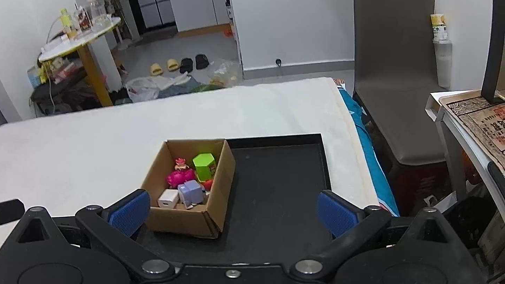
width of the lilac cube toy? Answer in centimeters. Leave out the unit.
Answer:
5.0
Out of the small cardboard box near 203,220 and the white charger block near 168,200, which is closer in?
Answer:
small cardboard box
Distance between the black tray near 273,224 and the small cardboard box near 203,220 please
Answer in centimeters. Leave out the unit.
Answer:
14.9
